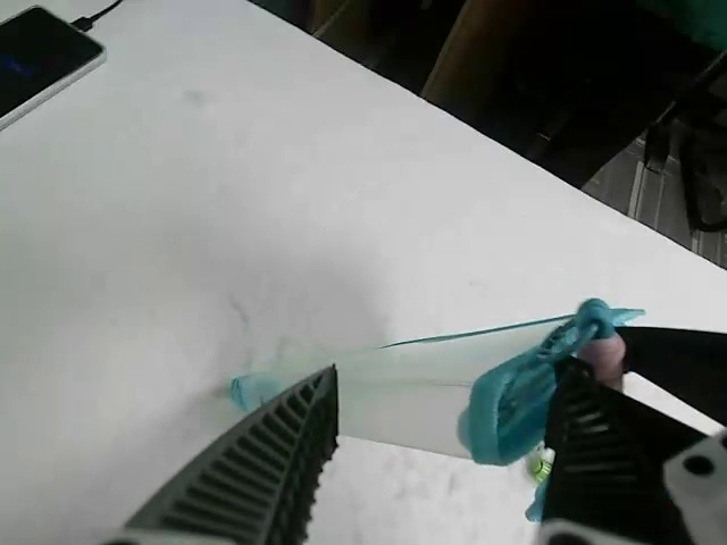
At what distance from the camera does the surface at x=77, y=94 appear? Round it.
About 16 in
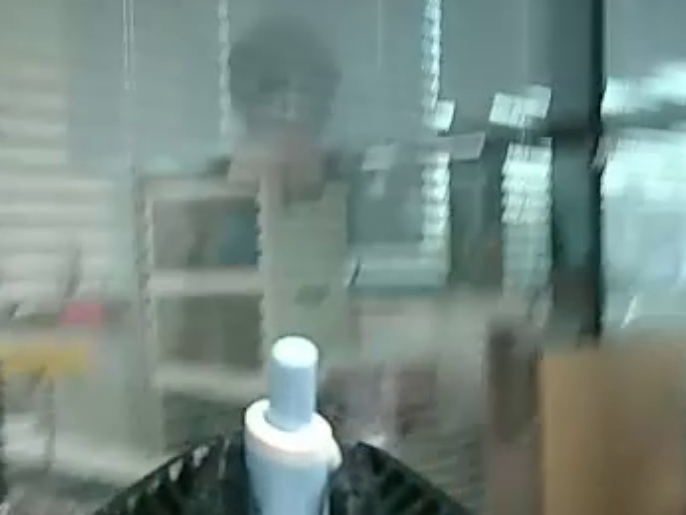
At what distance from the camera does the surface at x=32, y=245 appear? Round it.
About 32 in
